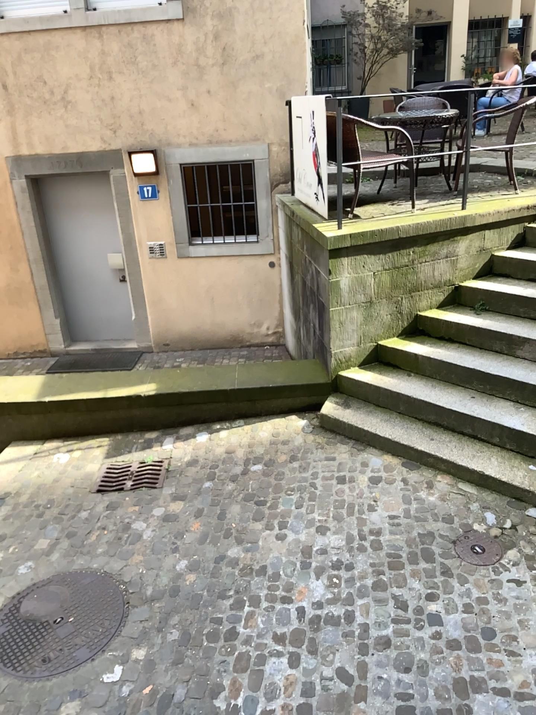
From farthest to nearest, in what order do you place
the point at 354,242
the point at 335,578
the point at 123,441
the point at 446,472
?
the point at 123,441
the point at 354,242
the point at 446,472
the point at 335,578

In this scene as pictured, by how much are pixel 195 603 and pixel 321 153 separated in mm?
3454

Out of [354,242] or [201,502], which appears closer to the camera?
[201,502]

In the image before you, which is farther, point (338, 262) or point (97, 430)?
point (97, 430)

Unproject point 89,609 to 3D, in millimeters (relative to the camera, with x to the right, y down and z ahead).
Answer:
(-954, 1392, 3205)

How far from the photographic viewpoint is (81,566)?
11.5ft

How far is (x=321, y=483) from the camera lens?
4.06 metres

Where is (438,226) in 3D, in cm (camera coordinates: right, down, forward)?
(135, -97, 471)

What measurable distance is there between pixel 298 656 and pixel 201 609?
1.98 feet

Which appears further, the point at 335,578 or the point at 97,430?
the point at 97,430

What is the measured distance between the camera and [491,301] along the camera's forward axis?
15.8 ft

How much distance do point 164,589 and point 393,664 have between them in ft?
4.21

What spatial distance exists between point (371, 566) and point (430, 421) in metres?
1.41

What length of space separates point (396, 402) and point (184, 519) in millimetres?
1790

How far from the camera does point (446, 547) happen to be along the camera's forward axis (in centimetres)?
335

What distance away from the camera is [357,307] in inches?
185

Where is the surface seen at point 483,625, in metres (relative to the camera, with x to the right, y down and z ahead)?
(1.04, 1.32, 2.86)

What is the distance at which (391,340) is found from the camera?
4832 millimetres

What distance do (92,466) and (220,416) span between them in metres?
1.08

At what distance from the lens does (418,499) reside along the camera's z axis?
12.3 feet

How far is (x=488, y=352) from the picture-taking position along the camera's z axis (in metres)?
4.52

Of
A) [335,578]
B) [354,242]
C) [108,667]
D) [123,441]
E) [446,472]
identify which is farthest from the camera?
[123,441]

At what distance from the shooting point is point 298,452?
4.43m
